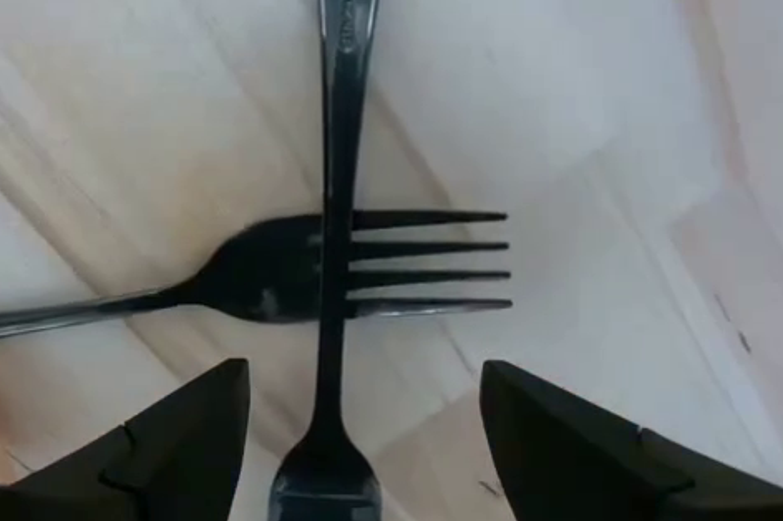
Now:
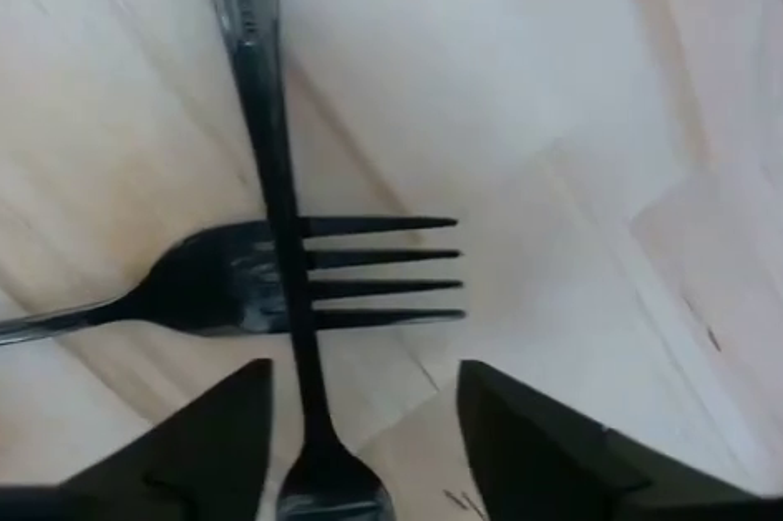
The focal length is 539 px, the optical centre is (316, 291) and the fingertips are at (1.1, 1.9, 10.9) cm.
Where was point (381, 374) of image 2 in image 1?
[423, 362]
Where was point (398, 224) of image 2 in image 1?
[448, 218]
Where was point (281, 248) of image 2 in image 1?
[328, 239]
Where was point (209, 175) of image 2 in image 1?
[275, 173]
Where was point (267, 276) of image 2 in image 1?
[316, 265]
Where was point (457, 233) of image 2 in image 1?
[505, 226]
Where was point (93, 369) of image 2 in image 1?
[154, 350]
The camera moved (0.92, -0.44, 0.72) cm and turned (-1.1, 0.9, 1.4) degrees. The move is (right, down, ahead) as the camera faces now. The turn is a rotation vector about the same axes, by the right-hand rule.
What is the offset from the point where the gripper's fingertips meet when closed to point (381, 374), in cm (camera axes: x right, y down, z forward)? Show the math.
In image 1: (423, 362)
Lens distortion: small
With the camera's turn undone = (423, 362) rotated by (1.1, -0.9, -1.4) degrees = (416, 349)
Parallax in x = 416 - 381 = 35 px
Pixels from centre = 416 - 316 = 100 px
Depth = (focal length * move right - pixels from centre * move ahead) / parallax = (539 * 0.92 - 100 * 0.72) / 35 = (495.88 - 72) / 35 = 423.88 / 35 = 12.1 cm
Right of the camera = (x - centre x) * depth / focal length = (381 - 316) * 12.1 / 539 = 1.5 cm
Down from the camera = (y - centre y) * depth / focal length = (374 - 291) * 12.1 / 539 = 1.9 cm
Offset = (right, down, depth) - fingertips = (1.5, 1.9, 12.1) - (1.1, 1.9, 10.9) = (0.4, 0.0, 1.2) cm
Is that point where the fingertips would close? maybe
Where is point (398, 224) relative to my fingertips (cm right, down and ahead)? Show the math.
In image 1: (448, 218)
Lens distortion: small
With the camera's turn undone = (448, 218) rotated by (1.1, -0.9, -1.4) degrees = (437, 205)
Parallax in x = 437 - 398 = 39 px
Pixels from centre = 437 - 316 = 121 px
Depth = (focal length * move right - pixels from centre * move ahead) / parallax = (539 * 0.92 - 121 * 0.72) / 39 = (495.88 - 87.12) / 39 = 408.76 / 39 = 10.5 cm
Right of the camera = (x - centre x) * depth / focal length = (398 - 316) * 10.5 / 539 = 1.6 cm
Down from the camera = (y - centre y) * depth / focal length = (224 - 291) * 10.5 / 539 = -1.3 cm
Offset = (right, down, depth) - fingertips = (1.6, -1.3, 10.5) - (1.1, 1.9, 10.9) = (0.5, -3.2, -0.4) cm
Is that point where the fingertips would close? no
